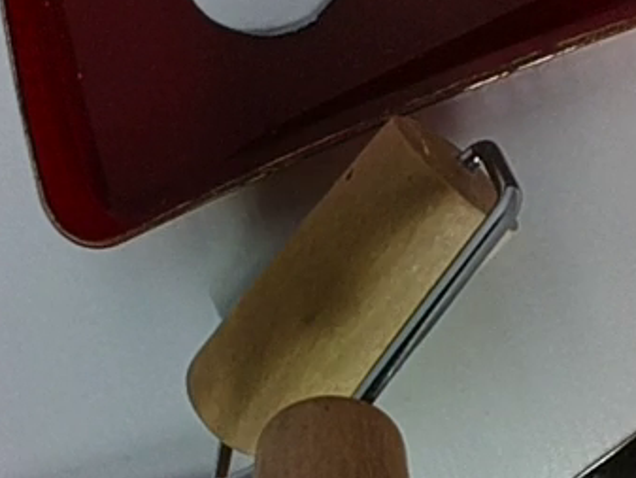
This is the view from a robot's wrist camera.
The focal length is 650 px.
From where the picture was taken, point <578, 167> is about 0.171 m away.
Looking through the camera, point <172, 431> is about 0.219 m away.
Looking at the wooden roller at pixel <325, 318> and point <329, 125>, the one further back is point <329, 125>.
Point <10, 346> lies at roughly 0.249 m from the camera.
